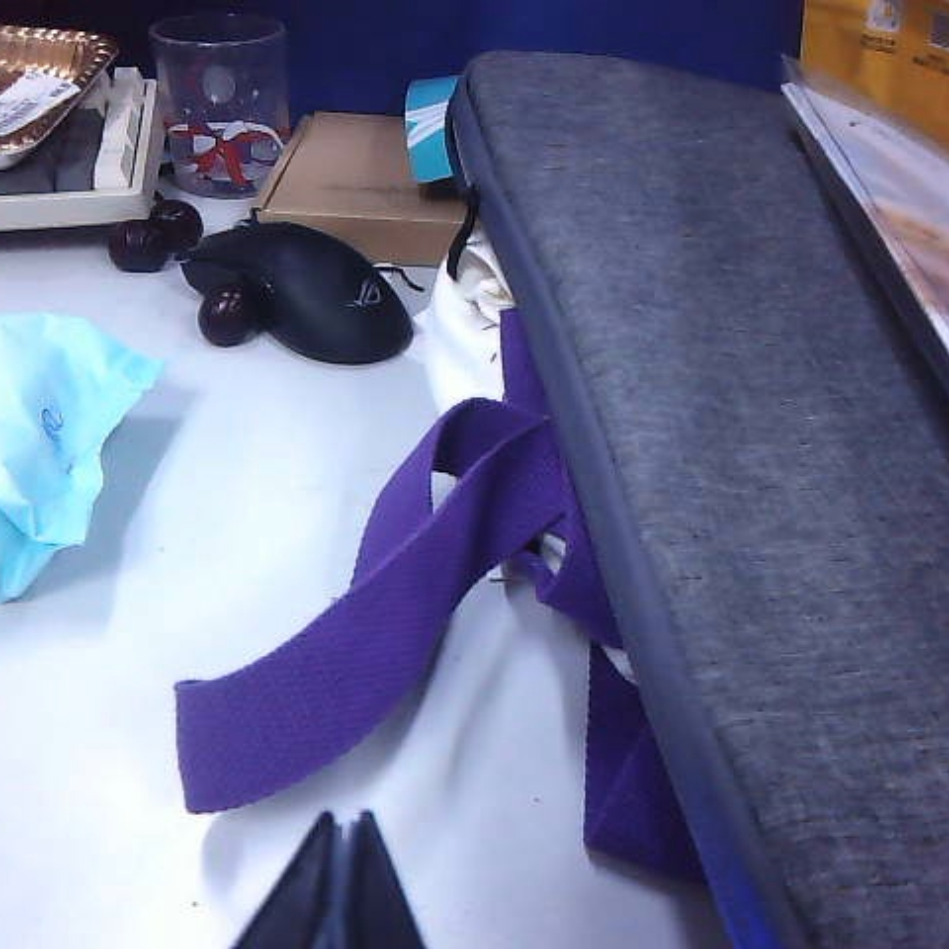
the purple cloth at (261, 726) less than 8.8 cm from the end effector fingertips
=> no
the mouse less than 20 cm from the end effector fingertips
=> no
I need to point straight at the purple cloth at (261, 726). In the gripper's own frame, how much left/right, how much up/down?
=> 3.0 cm to the left and 7.4 cm down
